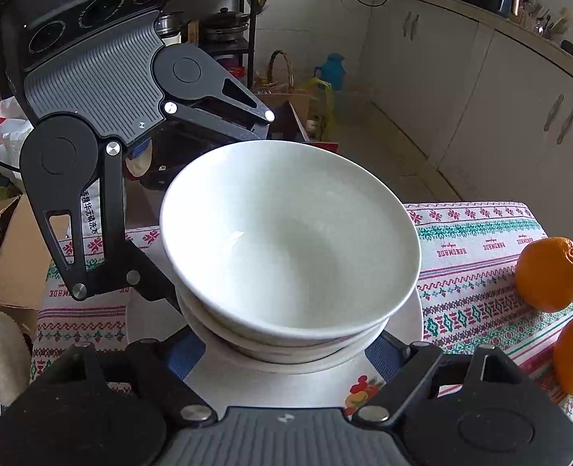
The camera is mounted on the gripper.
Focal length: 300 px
closest to cam between the plate at (279, 383) and the point at (39, 243)? Don't guess: give 'unknown' if it isn't shown.
Answer: The plate at (279, 383), by the look of it.
i need the depth for the point at (374, 279)
Answer: That's 4.7 in.
